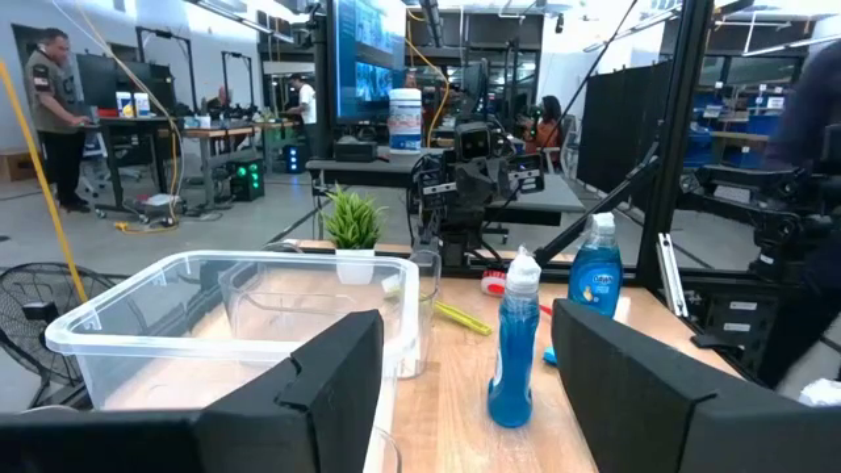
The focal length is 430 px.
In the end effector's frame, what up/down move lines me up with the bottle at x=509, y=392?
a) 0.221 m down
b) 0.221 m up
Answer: a)
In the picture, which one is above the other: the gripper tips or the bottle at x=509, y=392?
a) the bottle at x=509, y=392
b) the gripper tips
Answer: b)
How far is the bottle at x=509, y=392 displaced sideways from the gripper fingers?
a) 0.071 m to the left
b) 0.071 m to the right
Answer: b)
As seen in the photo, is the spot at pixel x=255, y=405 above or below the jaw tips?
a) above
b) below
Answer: b)
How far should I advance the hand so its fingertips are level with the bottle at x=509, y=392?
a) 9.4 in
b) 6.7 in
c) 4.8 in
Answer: a)
